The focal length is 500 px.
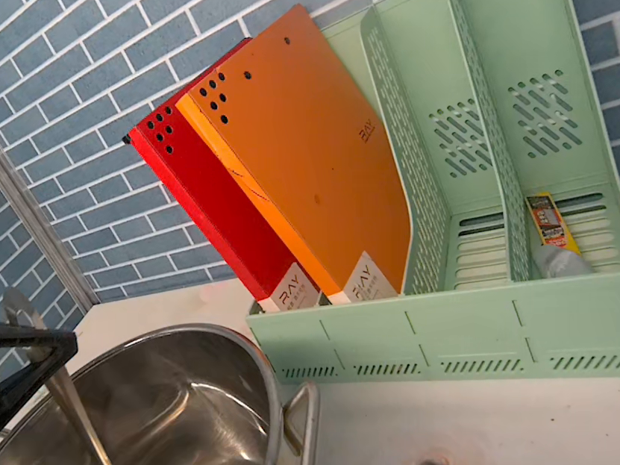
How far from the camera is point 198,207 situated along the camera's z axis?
0.472 metres

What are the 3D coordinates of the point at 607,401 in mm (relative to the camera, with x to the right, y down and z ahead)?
(208, 114, 455)

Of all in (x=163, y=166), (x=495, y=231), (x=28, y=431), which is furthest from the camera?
(x=495, y=231)

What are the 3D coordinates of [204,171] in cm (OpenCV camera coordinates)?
(-10.4, -5.5, 47.8)

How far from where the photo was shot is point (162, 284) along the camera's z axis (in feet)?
3.067

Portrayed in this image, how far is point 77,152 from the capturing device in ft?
2.697

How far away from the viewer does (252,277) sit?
0.514 m

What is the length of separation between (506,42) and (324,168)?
0.726ft

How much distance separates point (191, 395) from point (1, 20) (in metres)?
0.663

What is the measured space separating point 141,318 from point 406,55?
1.841 feet

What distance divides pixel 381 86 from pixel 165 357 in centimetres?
33.6

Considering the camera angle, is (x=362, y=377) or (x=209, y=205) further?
(x=362, y=377)

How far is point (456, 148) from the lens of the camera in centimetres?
63.1

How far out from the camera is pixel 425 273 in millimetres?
554

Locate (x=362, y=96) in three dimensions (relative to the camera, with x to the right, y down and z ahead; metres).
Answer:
(0.051, -0.138, 0.577)

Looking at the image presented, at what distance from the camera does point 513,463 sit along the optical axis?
0.436 meters

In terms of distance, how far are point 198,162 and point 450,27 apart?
0.299 m

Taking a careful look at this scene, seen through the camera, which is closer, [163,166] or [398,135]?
[163,166]

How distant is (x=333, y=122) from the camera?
1.750 feet

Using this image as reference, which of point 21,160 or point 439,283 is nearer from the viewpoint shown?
point 439,283

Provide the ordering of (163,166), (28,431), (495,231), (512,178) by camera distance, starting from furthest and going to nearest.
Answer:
(495,231) → (512,178) → (163,166) → (28,431)

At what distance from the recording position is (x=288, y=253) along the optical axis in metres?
0.556

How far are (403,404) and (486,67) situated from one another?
33.3cm
